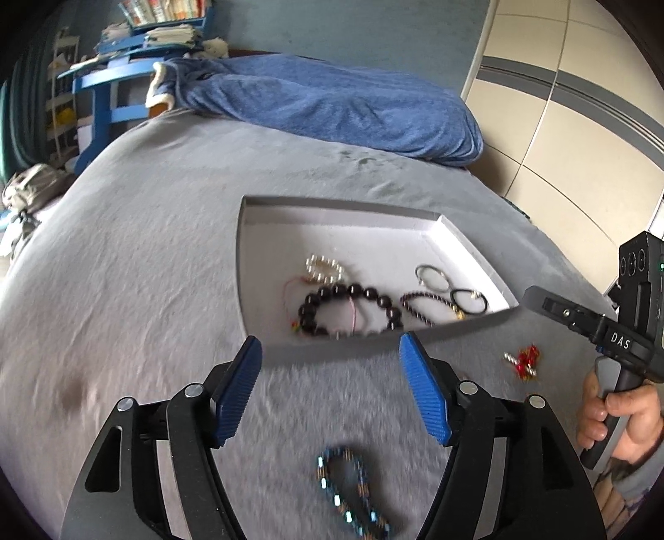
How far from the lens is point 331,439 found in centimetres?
13.8

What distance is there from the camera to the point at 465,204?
0.611m

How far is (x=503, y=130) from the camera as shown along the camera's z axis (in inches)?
48.86

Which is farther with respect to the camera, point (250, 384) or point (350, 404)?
point (350, 404)

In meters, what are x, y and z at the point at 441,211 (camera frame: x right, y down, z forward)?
(0.236, -0.136, 0.507)

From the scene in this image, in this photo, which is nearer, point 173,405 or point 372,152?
point 173,405

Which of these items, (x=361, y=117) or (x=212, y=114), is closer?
(x=212, y=114)

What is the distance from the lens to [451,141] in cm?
84.9

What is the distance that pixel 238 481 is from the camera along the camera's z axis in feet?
0.339

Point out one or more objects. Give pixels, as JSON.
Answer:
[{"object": "blue patterned bracelet", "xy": [349, 490]}]

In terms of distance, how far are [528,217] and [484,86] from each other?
117.1cm

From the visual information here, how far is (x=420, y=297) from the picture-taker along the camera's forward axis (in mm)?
260

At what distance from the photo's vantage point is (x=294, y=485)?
0.110m

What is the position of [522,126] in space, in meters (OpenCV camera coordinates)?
(1.214, -0.947, 1.081)

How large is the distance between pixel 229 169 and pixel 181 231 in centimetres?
20.7

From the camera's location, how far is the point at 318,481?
0.376 feet

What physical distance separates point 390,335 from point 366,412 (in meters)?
0.058

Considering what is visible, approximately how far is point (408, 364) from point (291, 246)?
0.199 meters
